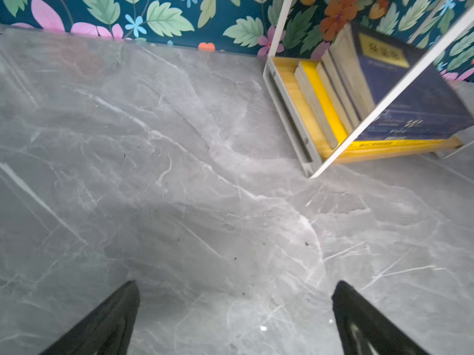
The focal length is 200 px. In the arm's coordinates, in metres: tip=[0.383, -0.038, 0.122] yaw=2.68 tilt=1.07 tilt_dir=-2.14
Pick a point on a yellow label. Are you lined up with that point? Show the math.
Yellow label: pixel (377, 49)
Spot straight below the gripper: (212, 307)
Gap right in the picture ≈ 0.191 m
Gap up in the picture ≈ 0.268 m
Picture right, in the arm's axes = (cos(yaw), sin(yaw)) = (cos(2.68), sin(2.68)) = (-0.895, 0.445)
Picture up, in the arm's axes = (-sin(yaw), cos(yaw)) = (-0.445, -0.895)
Move = gap right × picture right + gap up × picture up = 0.191 × (-0.895, 0.445) + 0.268 × (-0.445, -0.895) = (-0.290, -0.155) m
New position = tip + move = (0.383, -0.038) + (-0.290, -0.155) = (0.093, -0.193) m
Length of the move = √((-0.290)² + (-0.155)²) = 0.329 m
Lined up (within 0.02 m)? 0.329 ≥ 0.02, so no
